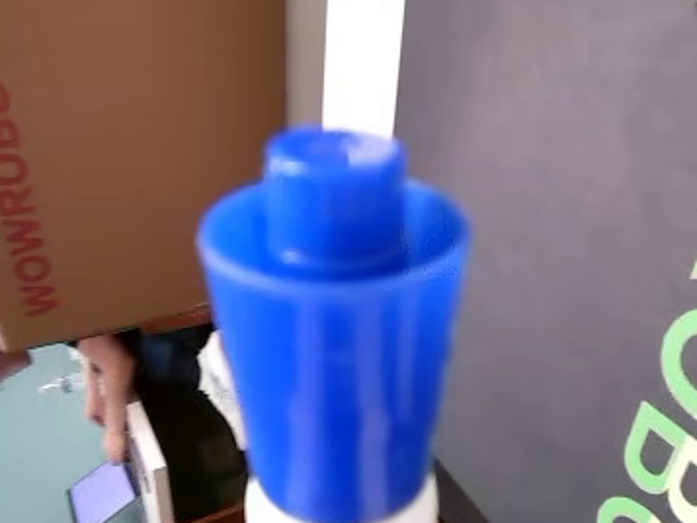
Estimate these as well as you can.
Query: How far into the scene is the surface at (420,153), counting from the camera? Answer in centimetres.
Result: Its depth is about 32.3 cm.
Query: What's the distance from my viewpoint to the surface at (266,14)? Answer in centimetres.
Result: Estimated at 49.0 cm.
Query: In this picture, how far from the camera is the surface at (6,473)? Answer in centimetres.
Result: I'd estimate 217.9 cm.
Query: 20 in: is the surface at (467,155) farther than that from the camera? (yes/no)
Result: No
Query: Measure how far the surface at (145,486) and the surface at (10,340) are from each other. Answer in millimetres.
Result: That's roughly 1257 mm.
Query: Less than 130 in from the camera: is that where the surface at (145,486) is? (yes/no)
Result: Yes
